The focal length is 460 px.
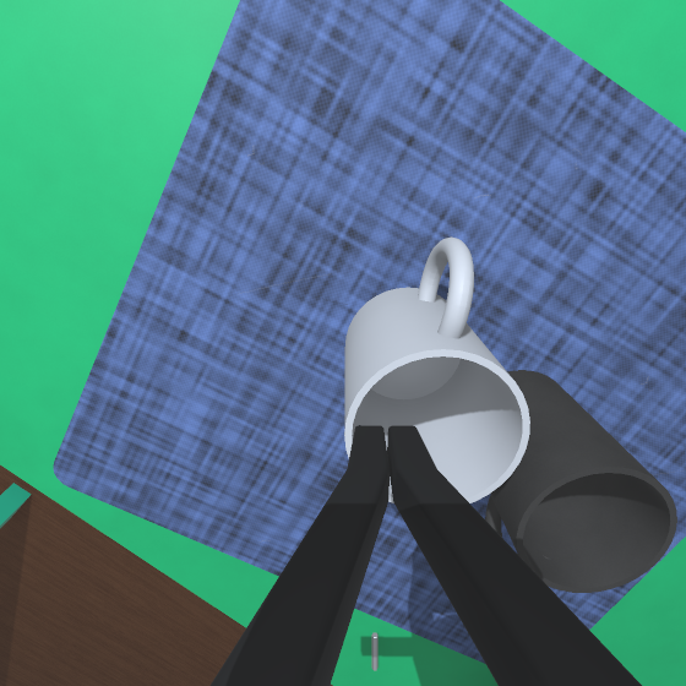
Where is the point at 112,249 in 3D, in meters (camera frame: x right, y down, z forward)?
(-0.135, -0.055, 0.267)

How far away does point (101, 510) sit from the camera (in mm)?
330

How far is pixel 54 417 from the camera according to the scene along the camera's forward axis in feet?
1.00

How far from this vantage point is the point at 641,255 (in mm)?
265

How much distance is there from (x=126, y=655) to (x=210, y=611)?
0.40 metres

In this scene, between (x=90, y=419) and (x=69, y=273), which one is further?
(x=90, y=419)

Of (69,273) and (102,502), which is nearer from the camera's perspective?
(69,273)

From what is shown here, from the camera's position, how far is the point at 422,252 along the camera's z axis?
0.27 m

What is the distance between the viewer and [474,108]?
0.786ft

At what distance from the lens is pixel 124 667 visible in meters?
1.71

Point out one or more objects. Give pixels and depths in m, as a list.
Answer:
- mug [439,388]: 0.290 m

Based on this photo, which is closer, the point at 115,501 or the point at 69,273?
the point at 69,273

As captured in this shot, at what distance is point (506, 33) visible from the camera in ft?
0.75

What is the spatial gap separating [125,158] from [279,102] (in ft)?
0.30

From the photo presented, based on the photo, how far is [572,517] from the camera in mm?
255

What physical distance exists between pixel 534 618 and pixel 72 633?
213.5 cm

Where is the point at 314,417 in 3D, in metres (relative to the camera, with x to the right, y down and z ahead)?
(-0.019, 0.049, 0.302)

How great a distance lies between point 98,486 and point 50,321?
12.2cm
